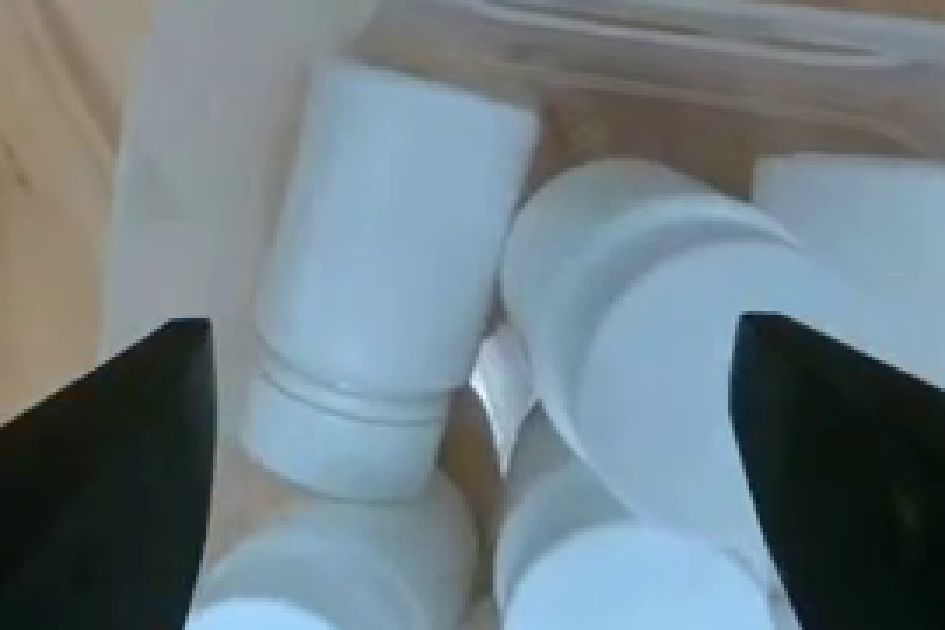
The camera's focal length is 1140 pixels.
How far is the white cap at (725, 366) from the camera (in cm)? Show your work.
Actual size ≈ 3.5 cm
Edges: (640, 513), (794, 250)
Size in pixels = √((794 − 640)² + (513 − 250)²) = 305 px
Depth = focal length × actual size ÷ size in pixels = 1140 × 3.5 ÷ 305 = 13.1 cm
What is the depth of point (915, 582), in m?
0.076
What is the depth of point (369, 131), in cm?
18.0
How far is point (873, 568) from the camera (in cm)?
8.1
